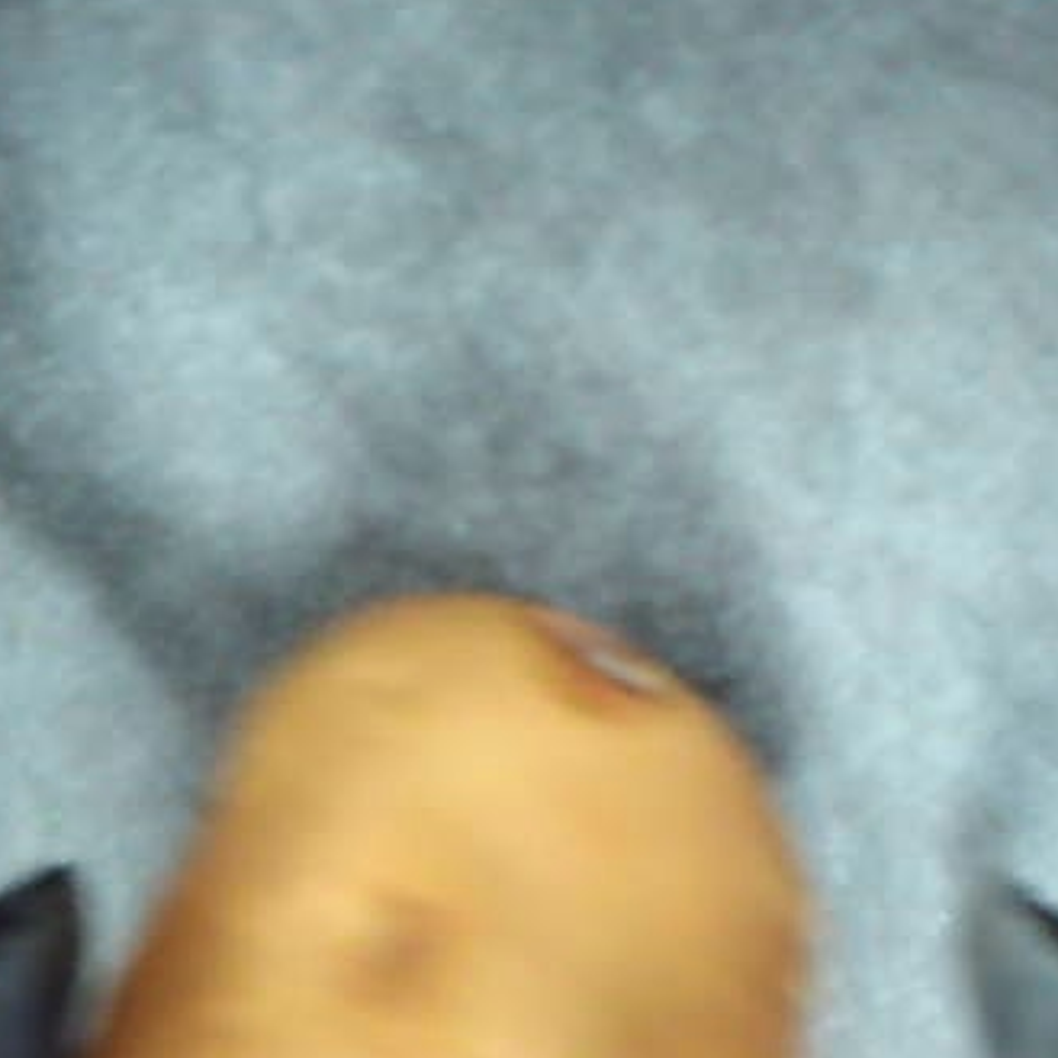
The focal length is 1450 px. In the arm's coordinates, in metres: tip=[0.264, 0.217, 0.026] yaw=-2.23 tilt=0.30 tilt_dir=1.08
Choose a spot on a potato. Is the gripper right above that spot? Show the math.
Potato: pixel (442, 979)
Where the gripper would land: (548, 902)
Error right in the picture ≈ 0.000 m
Error up in the picture ≈ 0.011 m (measured parallel to the ground, though from here the point appears below the landing spot)
Picture right, in the arm's axes = (cos(yaw), sin(yaw)) = (cos(-2.23), sin(-2.23)) = (-0.612, -0.790)
Picture up, in the arm's axes = (-sin(yaw), cos(yaw)) = (0.790, -0.612)
Move = error right × picture right + error up × picture up = 0.000 × (-0.612, -0.790) + 0.011 × (0.790, -0.612) = (0.009, -0.007) m
Goal = tip + move = (0.264, 0.217) + (0.009, -0.007) = (0.273, 0.210) m
Length of the move = √(0.009² + (-0.007)²) = 0.011 m
Lined up (within 0.02 m)? 0.011 < 0.02, so yes
